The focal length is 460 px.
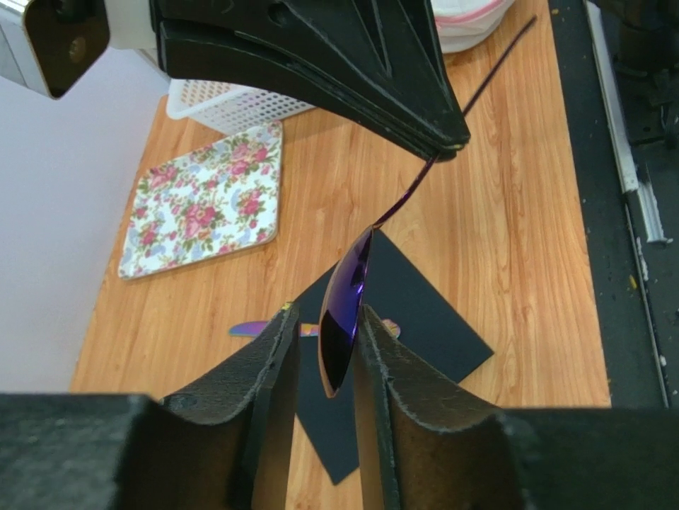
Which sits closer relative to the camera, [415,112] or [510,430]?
[510,430]

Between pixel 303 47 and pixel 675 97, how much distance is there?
43.5 cm

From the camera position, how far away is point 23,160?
0.657 meters

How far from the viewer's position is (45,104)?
695mm

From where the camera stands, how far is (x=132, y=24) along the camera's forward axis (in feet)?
0.588

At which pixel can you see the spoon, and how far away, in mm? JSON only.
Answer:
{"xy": [344, 303], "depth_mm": 139}

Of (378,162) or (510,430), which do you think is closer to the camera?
(510,430)

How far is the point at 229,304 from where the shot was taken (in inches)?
23.73

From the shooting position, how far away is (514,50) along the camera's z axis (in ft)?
1.859

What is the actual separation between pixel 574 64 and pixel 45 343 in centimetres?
78.8

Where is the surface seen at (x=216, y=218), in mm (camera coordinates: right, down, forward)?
(-184, -54, 683)

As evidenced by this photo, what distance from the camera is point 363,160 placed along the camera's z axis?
23.72 inches

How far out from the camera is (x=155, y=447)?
1.57 inches

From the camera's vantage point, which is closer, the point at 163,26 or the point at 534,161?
the point at 163,26

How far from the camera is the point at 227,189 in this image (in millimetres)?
702

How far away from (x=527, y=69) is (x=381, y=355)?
55.0cm

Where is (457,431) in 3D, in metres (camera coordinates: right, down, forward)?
(0.011, 0.016, 0.041)

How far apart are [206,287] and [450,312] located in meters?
0.344
